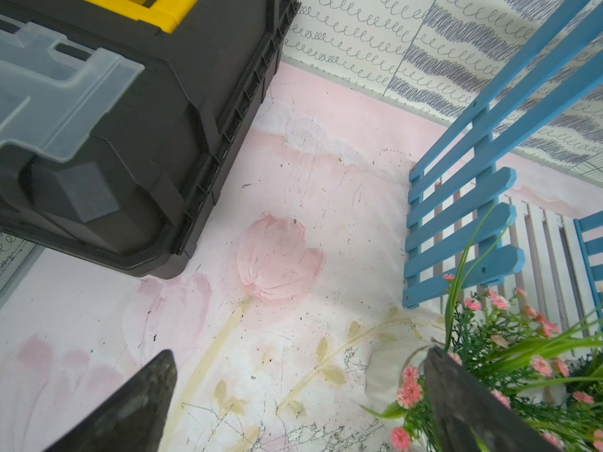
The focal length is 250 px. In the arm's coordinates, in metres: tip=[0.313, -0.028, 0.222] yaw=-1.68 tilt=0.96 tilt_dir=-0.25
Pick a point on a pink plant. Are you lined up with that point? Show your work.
Pink plant: at (400, 437)
Spot straight below the gripper: (264, 360)
Error right in the picture ≈ 0.069 m
Error up in the picture ≈ -0.036 m
Picture right, in the arm's axes = (cos(yaw), sin(yaw)) = (cos(-1.68), sin(-1.68)) = (-0.109, -0.994)
Picture up, in the arm's axes = (-sin(yaw), cos(yaw)) = (0.994, -0.109)
Move = error right * picture right + error up * picture up = 0.069 * (-0.109, -0.994) + (-0.036) * (0.994, -0.109) = (-0.043, -0.065) m
Goal = tip + move = (0.313, -0.028) + (-0.043, -0.065) = (0.270, -0.093) m
Length of the move = sqrt((-0.043)^2 + (-0.065)^2) = 0.078 m
Lined up (within 0.02 m)? 0.078 >= 0.02, so no
